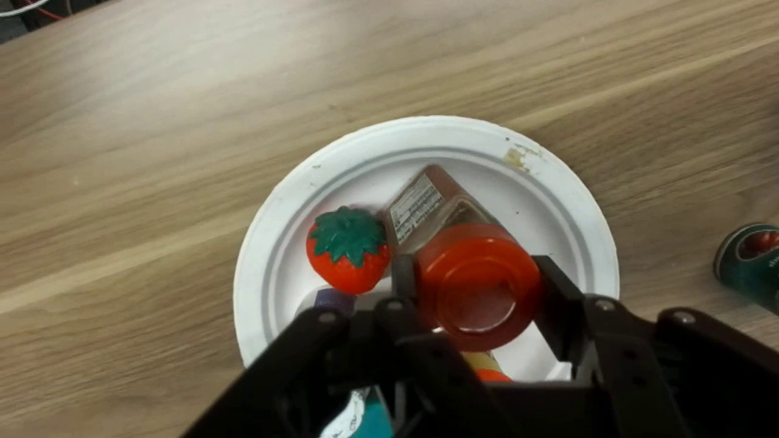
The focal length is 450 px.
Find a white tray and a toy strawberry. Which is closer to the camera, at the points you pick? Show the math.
White tray: pixel (509, 172), depth ≈ 23.6 cm
Toy strawberry: pixel (347, 250), depth ≈ 21.3 cm
Depths: 21.3 < 23.6
Closer: toy strawberry
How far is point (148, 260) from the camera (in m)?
0.261
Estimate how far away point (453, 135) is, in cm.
22.2
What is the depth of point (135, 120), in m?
0.238
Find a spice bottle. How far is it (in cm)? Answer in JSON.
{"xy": [477, 271], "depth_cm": 14.7}
